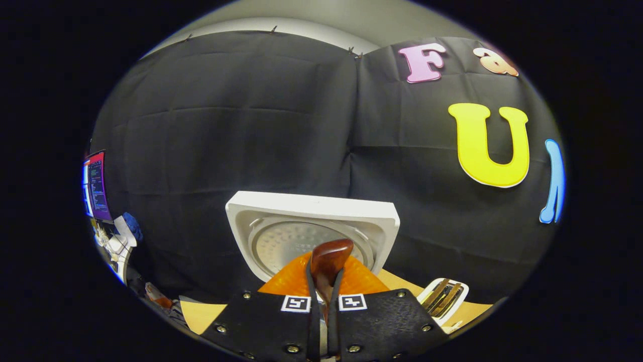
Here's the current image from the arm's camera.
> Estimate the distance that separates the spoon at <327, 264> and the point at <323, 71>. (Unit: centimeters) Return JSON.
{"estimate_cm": 84.3}
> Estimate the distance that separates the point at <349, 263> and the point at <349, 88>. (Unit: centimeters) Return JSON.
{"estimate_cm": 84.0}
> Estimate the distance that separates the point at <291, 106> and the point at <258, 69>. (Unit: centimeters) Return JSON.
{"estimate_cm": 31.2}
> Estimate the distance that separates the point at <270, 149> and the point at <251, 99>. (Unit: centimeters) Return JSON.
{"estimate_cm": 29.4}
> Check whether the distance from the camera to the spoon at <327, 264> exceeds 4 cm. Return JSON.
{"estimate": true}
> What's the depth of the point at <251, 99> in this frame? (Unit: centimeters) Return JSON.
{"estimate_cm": 60.4}
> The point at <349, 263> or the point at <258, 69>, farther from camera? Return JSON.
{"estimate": "point at <258, 69>"}
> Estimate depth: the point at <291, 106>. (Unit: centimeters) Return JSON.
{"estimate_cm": 67.2}
